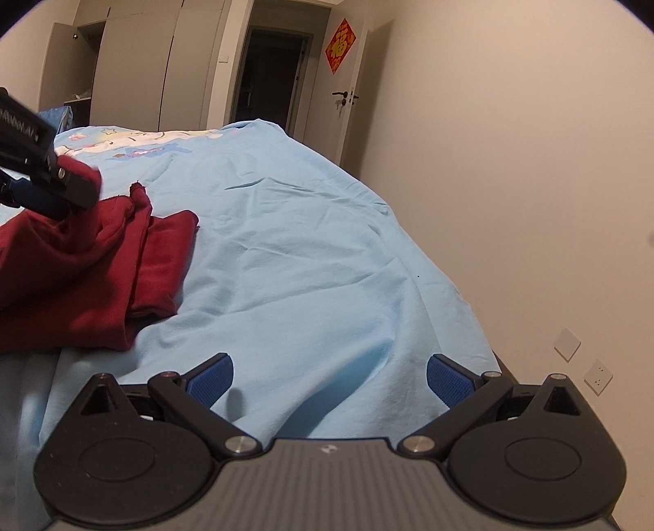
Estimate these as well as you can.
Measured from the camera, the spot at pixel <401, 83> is 74.8 in away.
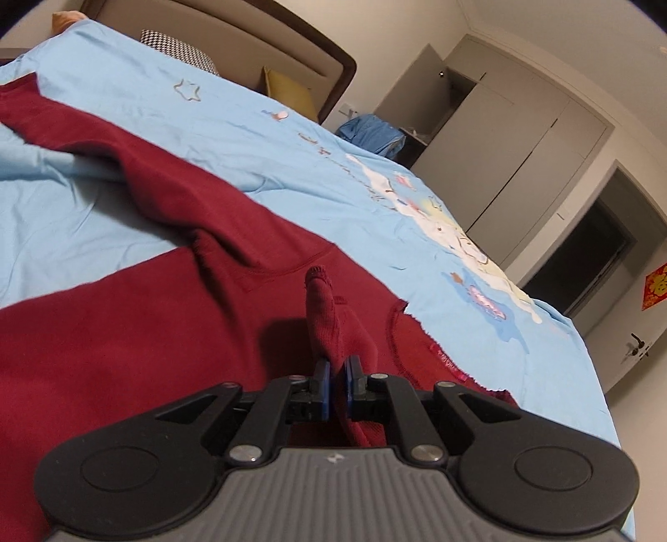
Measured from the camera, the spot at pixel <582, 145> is 73.5 in away.
